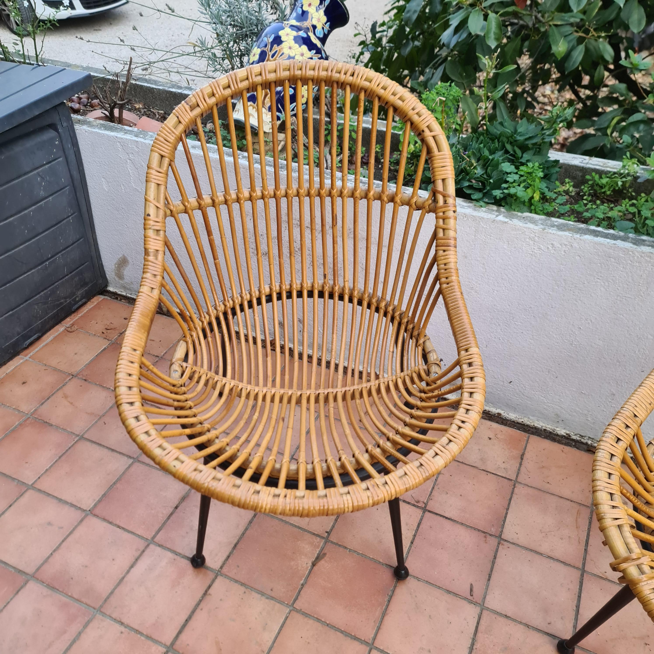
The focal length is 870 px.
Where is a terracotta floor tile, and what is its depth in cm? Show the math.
Pixel: (91, 561)
Opposite edges: (51, 586), (131, 535)
Span in pixels = sqrt((131 - 51)**2 + (586 - 535)**2) = 95 px
Actual span ~ 18.0 cm
Distance = focal length * actual span / span in pixels = 870 * 18.0 / 95 = 164.8 cm
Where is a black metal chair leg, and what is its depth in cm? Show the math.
Pixel: (397, 539)
Opposite edges: (393, 500), (402, 579)
Span in pixels = sqrt((402 - 393)**2 + (579 - 500)**2) = 80 px
Actual span ~ 14.3 cm
Distance = focal length * actual span / span in pixels = 870 * 14.3 / 80 = 155.5 cm
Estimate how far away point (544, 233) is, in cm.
167.5
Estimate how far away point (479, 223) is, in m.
1.720
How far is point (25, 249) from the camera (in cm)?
196.2
